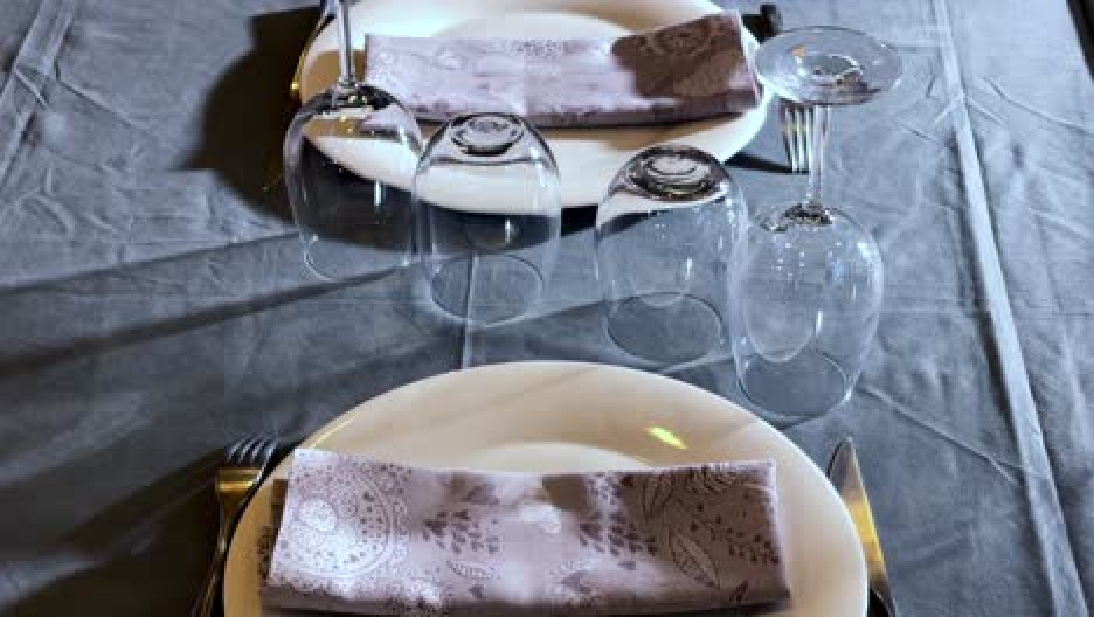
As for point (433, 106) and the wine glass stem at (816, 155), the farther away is point (433, 106).
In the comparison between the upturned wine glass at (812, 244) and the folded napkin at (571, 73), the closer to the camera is the upturned wine glass.
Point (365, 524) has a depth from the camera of 0.81 meters.
